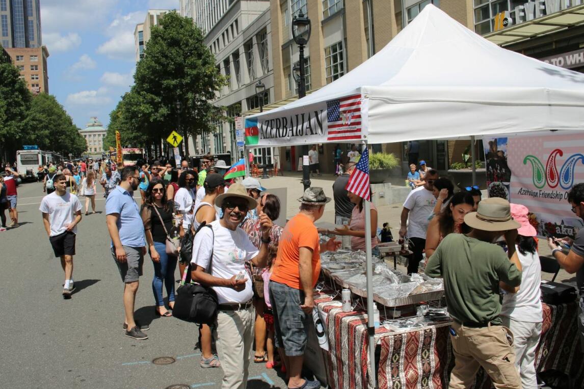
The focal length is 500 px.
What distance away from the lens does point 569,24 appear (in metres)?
13.0

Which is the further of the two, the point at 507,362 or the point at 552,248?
the point at 552,248

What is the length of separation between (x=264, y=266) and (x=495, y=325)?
5.93 feet

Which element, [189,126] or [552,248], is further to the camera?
[189,126]

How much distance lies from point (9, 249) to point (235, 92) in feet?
138

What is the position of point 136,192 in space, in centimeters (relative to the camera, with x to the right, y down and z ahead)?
(-871, -13, 2792)

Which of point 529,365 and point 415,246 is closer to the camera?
point 529,365

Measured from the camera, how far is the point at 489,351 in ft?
11.1

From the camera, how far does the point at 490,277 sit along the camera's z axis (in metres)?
3.38

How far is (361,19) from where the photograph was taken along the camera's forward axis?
25901 mm

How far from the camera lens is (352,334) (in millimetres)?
3995

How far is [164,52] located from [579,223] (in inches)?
1371

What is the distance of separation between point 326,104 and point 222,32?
56.5 metres

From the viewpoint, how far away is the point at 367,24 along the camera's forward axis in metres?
26.0

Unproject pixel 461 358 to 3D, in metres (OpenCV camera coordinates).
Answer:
(1.22, 1.18, 3.64)

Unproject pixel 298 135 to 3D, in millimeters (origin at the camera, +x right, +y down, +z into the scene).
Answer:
(73, -633, 5317)

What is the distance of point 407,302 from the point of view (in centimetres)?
414

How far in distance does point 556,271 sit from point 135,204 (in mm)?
4709

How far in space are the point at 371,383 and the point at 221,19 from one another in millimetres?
58540

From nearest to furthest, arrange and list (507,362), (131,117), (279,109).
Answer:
(507,362) < (279,109) < (131,117)

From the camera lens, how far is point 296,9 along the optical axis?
33.9 metres

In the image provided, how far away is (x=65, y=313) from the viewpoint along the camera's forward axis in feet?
22.8

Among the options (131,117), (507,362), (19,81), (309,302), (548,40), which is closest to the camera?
(507,362)
